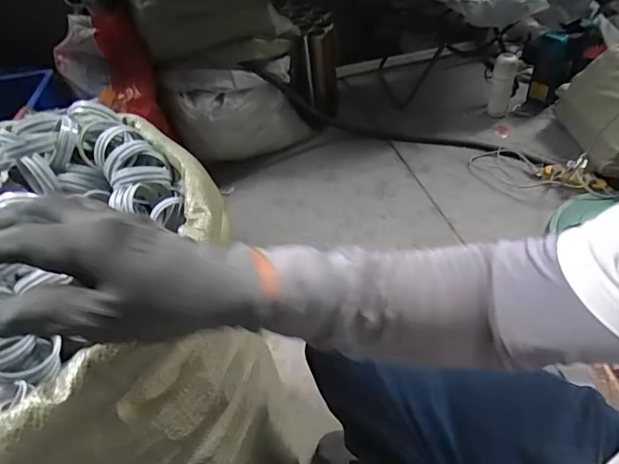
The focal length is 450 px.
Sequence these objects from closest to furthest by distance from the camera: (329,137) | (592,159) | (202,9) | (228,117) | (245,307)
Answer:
(245,307) < (592,159) < (202,9) < (228,117) < (329,137)

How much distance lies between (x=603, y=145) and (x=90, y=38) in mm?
1421

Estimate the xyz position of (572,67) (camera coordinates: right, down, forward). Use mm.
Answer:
(899, -562, 1472)

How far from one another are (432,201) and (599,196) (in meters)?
0.451

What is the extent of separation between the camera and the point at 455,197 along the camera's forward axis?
1.339m

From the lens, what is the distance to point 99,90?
1.384 metres

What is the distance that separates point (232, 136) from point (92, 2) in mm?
552

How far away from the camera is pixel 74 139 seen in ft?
1.640

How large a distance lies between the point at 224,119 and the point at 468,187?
80.8 centimetres

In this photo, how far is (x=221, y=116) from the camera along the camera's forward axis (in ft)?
4.731

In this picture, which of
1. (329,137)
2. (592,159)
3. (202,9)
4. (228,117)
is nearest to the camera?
(592,159)

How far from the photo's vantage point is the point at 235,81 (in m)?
1.342

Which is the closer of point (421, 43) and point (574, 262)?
point (574, 262)

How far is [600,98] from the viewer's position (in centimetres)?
124.1

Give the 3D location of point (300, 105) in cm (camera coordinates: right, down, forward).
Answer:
(-2.8, -44.3, 154.9)

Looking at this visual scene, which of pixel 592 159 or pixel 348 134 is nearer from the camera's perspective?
pixel 592 159

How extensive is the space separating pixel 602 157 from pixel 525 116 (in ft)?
1.444

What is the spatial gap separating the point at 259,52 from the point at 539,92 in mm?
990

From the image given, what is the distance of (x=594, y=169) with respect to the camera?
1.177 metres

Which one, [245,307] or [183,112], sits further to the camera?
[183,112]

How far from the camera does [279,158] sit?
1.646m

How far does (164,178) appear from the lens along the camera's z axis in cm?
47.4

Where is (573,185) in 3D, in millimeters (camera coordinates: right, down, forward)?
(744, -131, 1215)
